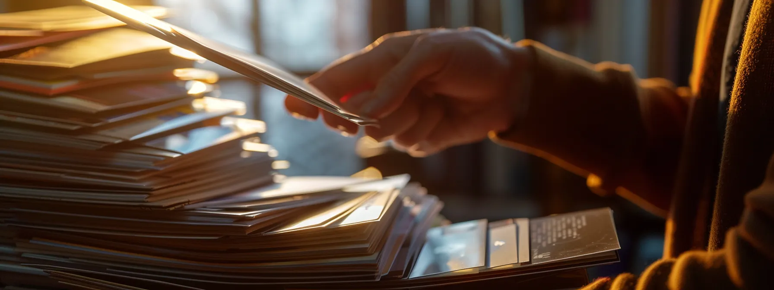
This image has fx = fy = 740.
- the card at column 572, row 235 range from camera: 55 centimeters.
